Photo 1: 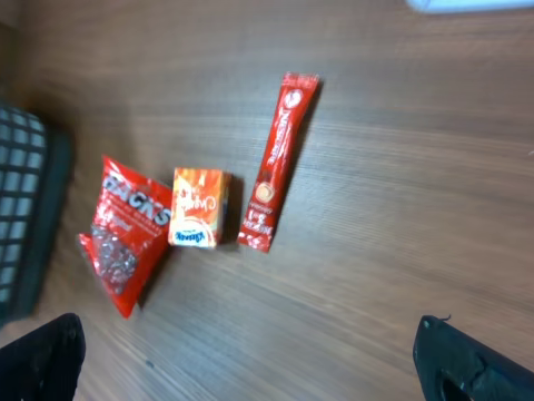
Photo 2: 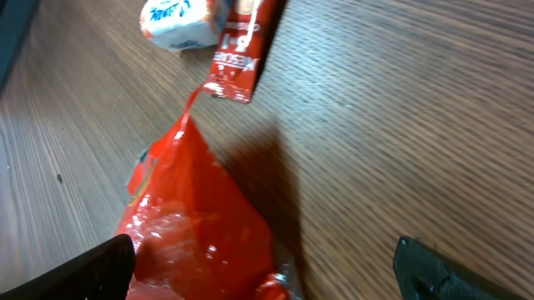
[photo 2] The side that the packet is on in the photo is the left.
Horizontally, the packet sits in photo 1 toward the left.
